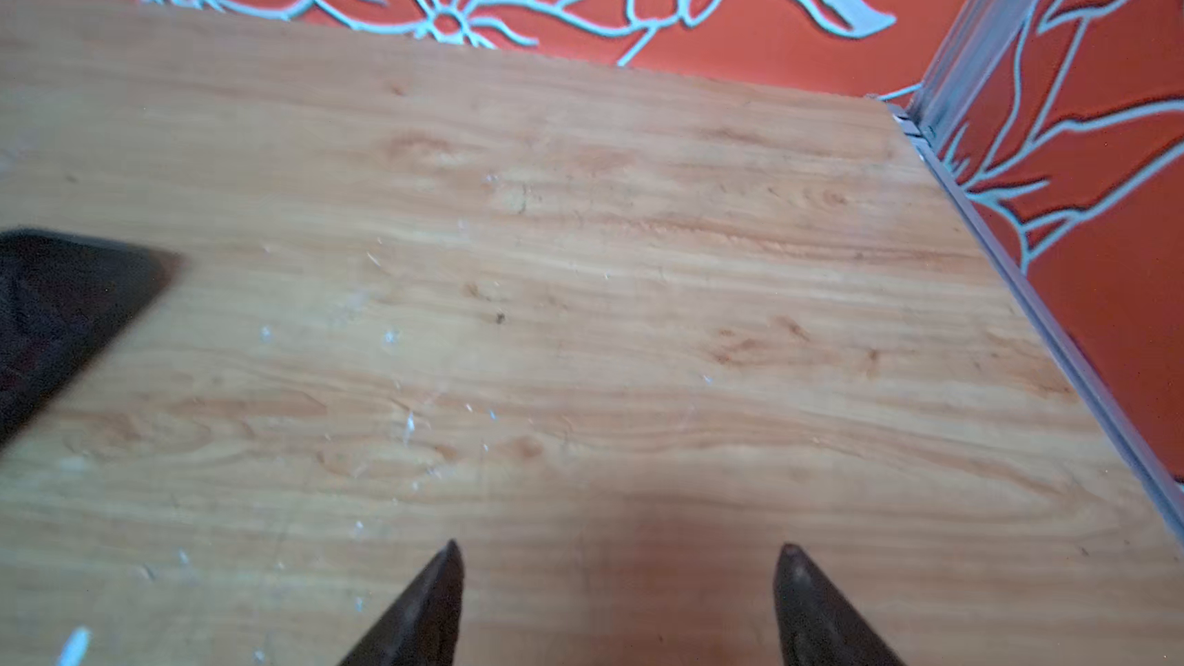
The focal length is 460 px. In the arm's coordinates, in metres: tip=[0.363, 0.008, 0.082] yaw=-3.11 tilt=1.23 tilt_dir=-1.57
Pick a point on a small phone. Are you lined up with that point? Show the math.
Small phone: pixel (80, 280)
Going straight down, the gripper lands at: (595, 641)
Gap right in the image ≈ -0.223 m
Gap up in the image ≈ 0.116 m
Image right, in the arm's axes = (cos(yaw), sin(yaw)) = (cos(-3.11), sin(-3.11)) = (-1.000, -0.032)
Image up, in the arm's axes = (-sin(yaw), cos(yaw)) = (0.032, -1.000)
Move = gap right × image right + gap up × image up = -0.223 × (-1.000, -0.032) + 0.116 × (0.032, -1.000) = (0.227, -0.109) m
New position = tip + move = (0.363, 0.008) + (0.227, -0.109) = (0.590, -0.101) m
Length of the move = √(0.227² + (-0.109)²) = 0.252 m
Lined up (within 0.02 m)? 0.252 ≥ 0.02, so no
